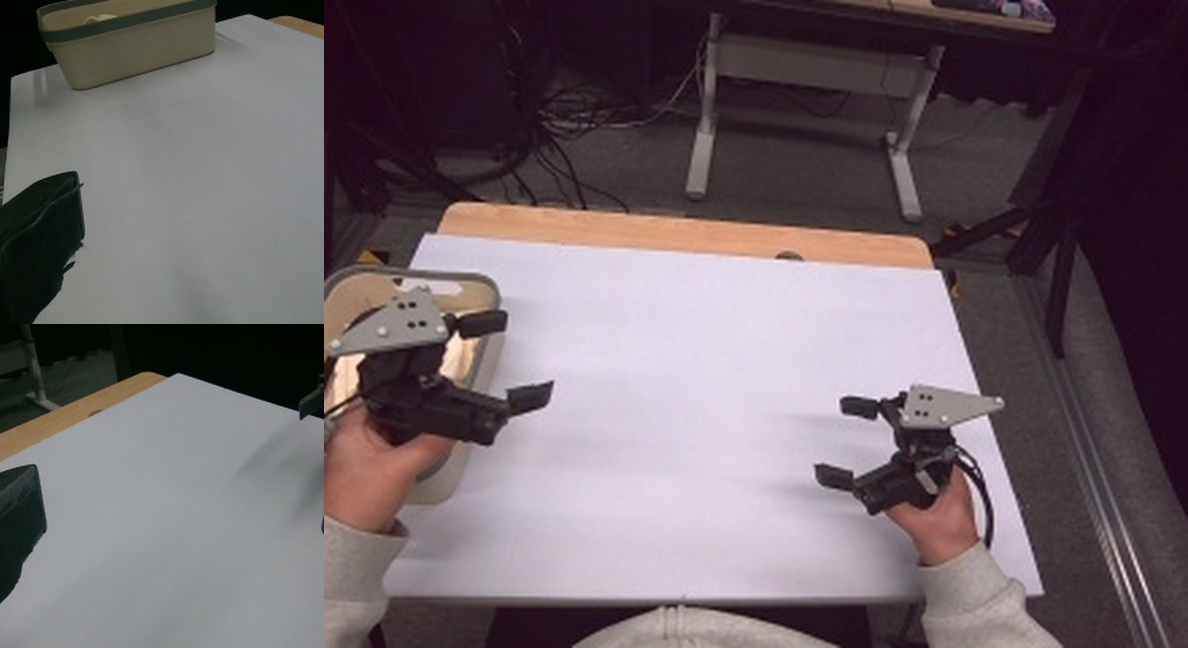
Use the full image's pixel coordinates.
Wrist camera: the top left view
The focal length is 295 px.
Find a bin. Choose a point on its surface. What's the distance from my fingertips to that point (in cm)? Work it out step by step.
Where the fingertips would meet: pixel (221, 179), depth ≈ 11.2 cm
Bin: pixel (128, 41), depth ≈ 41.6 cm
Ahead = object depth - fingertip depth = 41.6 - 11.2 = 30.4 cm
Right of the fingertips ≈ -10.7 cm
Down from the fingertips ≈ -17.8 cm
Distance = √(ahead² + right² + down²) = √(30.4² + (-10.7)² + (-17.8)²) = 36.8 cm
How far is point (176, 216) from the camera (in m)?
0.237
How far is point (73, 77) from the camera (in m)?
0.422
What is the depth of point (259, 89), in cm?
38.2
